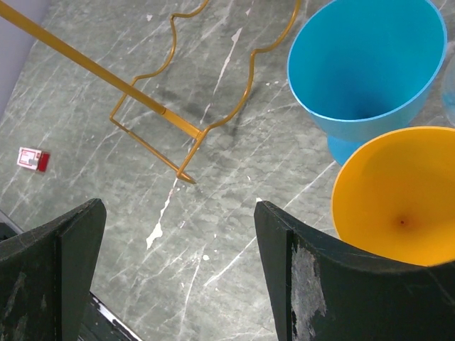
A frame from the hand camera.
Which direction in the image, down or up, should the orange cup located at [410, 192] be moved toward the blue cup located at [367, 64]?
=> up
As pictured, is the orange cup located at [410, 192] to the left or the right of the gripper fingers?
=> right
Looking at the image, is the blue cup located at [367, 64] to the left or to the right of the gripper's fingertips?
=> right
